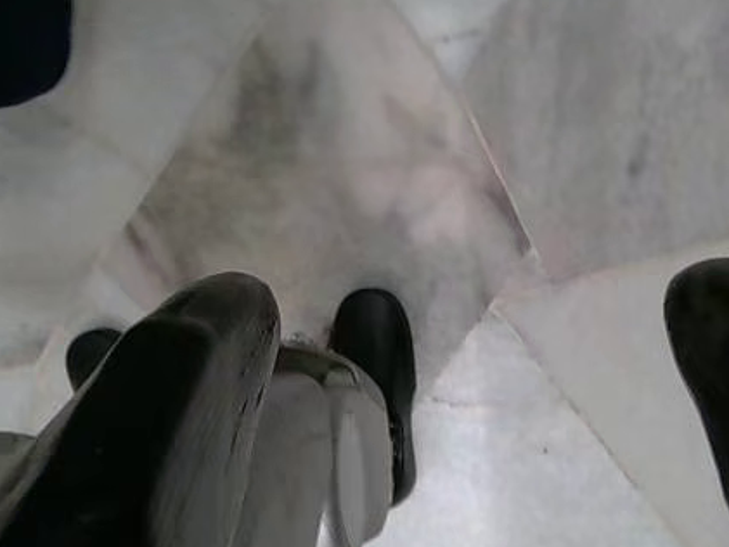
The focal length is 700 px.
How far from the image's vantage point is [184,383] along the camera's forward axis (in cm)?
6.7

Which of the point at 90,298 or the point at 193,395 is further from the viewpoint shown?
the point at 90,298

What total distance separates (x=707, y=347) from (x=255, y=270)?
567mm

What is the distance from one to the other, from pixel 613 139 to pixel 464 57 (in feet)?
0.496

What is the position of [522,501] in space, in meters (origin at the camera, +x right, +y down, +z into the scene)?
(0.145, 0.208, 0.625)

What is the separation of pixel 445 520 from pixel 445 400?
111mm

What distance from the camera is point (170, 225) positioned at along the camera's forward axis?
0.641 meters

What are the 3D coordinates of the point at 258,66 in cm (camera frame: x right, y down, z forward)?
(-9.3, -18.3, 63.5)

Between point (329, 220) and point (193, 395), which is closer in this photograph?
point (193, 395)

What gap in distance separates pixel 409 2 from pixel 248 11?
0.468ft

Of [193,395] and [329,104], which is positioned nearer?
[193,395]

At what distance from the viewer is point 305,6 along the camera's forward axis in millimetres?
633

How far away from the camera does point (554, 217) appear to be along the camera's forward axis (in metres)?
0.623

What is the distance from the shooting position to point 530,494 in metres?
0.624

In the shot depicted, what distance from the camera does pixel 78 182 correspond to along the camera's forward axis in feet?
2.114

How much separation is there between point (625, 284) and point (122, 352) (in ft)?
1.984

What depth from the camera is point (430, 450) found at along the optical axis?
0.631 meters

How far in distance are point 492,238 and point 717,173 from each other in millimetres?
209

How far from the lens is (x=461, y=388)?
62.8 centimetres

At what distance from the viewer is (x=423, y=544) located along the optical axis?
2.071 feet

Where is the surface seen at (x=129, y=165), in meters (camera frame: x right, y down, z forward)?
(-0.210, -0.097, 0.642)
